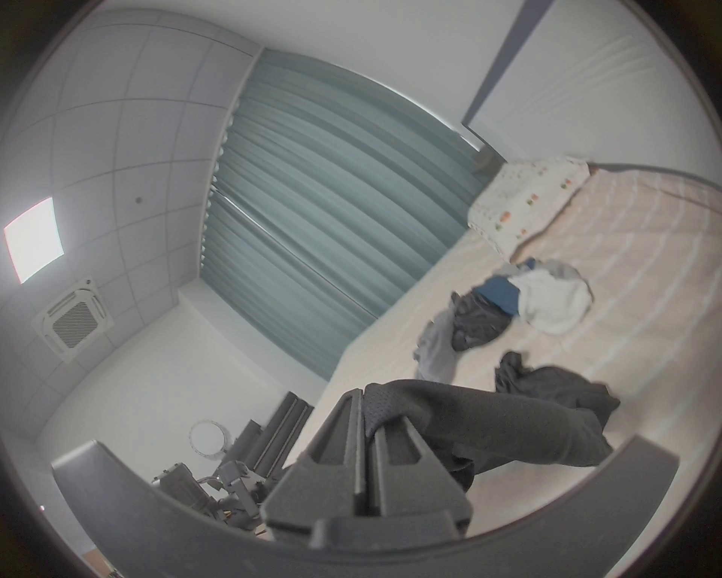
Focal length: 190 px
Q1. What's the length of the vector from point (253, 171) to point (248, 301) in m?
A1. 1.75

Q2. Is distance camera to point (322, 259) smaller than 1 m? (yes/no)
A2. No.

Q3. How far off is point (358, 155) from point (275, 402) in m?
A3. 3.23

